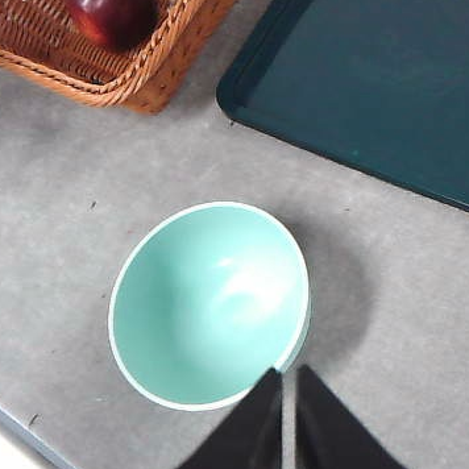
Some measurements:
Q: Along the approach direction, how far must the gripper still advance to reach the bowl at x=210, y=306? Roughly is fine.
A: approx. 10 inches
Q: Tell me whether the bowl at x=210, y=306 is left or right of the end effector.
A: left
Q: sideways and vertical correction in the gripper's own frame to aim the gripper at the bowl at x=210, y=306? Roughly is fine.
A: left: 2 inches / down: 4 inches
